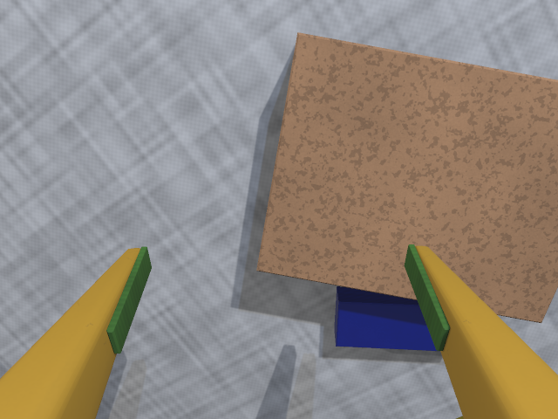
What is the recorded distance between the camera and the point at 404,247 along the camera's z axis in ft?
0.608

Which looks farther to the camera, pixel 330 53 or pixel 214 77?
pixel 214 77

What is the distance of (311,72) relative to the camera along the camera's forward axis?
163 mm

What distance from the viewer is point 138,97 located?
8.08 inches

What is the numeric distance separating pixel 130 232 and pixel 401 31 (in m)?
0.167

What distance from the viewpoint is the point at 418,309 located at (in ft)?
0.708

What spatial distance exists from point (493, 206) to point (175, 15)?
0.160m

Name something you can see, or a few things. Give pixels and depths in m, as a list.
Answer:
- block (379, 321): 0.220 m
- box (415, 175): 0.174 m

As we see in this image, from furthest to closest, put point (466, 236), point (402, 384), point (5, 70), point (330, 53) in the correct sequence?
point (402, 384), point (5, 70), point (466, 236), point (330, 53)

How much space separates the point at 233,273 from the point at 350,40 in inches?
5.18

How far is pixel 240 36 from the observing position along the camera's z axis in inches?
7.60

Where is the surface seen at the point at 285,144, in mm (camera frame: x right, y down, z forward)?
(3, -26, 173)

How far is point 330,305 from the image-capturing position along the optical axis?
0.779ft

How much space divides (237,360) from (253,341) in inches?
0.67

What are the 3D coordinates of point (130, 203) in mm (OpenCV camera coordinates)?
(-78, -3, 224)

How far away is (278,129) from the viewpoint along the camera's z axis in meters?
0.206

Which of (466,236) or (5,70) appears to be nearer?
(466,236)

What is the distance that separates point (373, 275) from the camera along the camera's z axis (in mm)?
191
